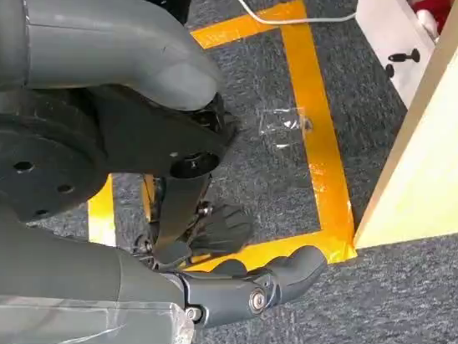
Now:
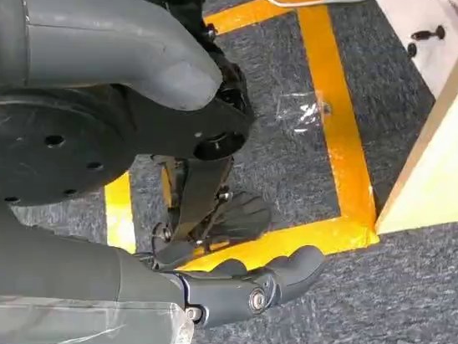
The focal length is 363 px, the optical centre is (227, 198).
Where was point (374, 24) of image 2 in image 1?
[355, 44]
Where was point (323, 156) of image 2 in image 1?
[304, 171]
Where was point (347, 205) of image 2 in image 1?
[326, 219]
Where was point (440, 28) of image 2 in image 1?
[415, 51]
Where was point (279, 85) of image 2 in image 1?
[262, 101]
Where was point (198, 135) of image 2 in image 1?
[174, 155]
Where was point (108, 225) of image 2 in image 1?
[90, 235]
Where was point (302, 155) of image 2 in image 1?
[284, 169]
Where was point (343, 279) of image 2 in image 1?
[321, 292]
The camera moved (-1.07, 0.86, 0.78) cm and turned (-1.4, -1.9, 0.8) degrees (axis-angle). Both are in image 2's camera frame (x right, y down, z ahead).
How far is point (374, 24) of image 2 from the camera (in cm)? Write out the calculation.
Same point in image 1: (355, 44)
Lens distortion: small
Without the rotation = (355, 44) rotated by (1.4, 1.9, -0.8) degrees = (368, 30)
Parallax in x = 368 − 374 = -6 px, too small to triangulate
Depth ≈ 72.9 cm
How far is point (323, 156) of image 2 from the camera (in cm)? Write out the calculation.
Same point in image 1: (304, 171)
Lens distortion: small
Without the rotation = (304, 171) rotated by (1.4, 1.9, -0.8) degrees = (316, 161)
Parallax in x = 316 − 323 = -7 px, too small to triangulate
Depth ≈ 68.5 cm
